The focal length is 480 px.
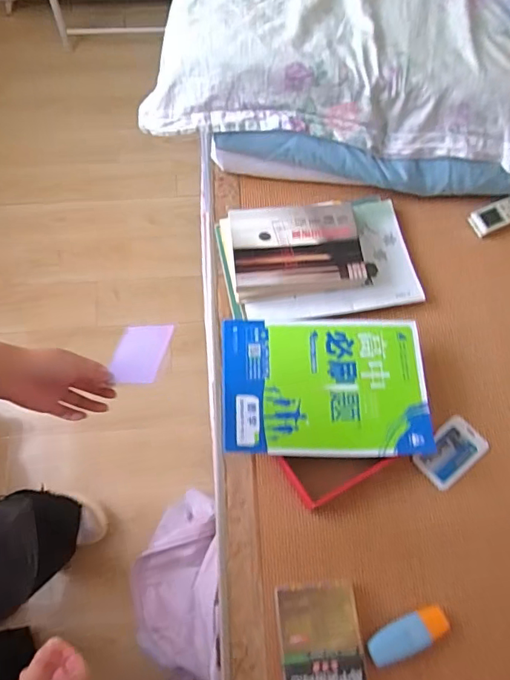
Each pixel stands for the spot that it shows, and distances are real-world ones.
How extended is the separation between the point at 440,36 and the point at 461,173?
0.21m

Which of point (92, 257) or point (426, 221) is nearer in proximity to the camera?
point (426, 221)

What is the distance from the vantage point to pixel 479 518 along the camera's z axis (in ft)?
2.32

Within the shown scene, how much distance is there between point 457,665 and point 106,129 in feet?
5.63

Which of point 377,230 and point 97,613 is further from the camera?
point 97,613

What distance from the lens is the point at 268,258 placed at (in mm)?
799

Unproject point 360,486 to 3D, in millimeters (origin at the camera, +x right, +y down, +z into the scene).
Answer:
(158, 220, 712)

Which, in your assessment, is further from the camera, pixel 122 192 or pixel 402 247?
pixel 122 192

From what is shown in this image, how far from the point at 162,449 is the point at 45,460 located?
0.29m

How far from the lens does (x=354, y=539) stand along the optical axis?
676 mm

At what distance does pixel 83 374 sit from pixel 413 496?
51.7 cm

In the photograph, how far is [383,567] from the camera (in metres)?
0.67

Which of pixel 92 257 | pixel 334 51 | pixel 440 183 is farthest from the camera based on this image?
pixel 92 257

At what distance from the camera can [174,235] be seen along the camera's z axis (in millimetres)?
1461

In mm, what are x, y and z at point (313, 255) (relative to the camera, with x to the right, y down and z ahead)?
(94, -133, 805)

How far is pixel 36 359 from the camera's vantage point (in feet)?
1.52

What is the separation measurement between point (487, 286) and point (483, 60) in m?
0.35

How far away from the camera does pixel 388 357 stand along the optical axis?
73.5 cm

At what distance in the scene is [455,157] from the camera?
2.826 feet

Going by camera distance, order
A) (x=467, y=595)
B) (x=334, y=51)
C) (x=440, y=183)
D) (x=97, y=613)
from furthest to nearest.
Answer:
1. (x=97, y=613)
2. (x=440, y=183)
3. (x=334, y=51)
4. (x=467, y=595)

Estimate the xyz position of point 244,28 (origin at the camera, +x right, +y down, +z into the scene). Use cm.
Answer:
(-1.9, -48.2, 81.0)

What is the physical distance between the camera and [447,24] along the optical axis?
849 millimetres

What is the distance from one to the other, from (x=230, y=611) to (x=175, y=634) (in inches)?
12.05
